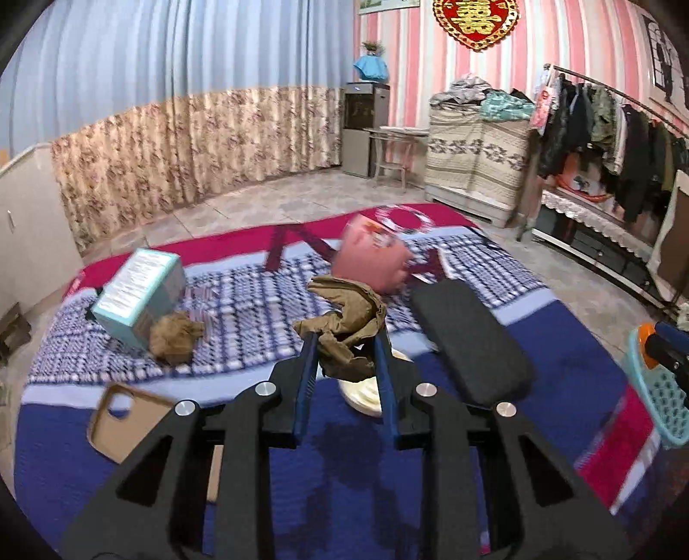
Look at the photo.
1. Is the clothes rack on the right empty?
No, it has many clothes hanging on it.
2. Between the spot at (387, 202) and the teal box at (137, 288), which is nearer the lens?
The teal box at (137, 288)
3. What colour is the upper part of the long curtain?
Light blue
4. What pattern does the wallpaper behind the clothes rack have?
The wallpaper has vertical stripes.
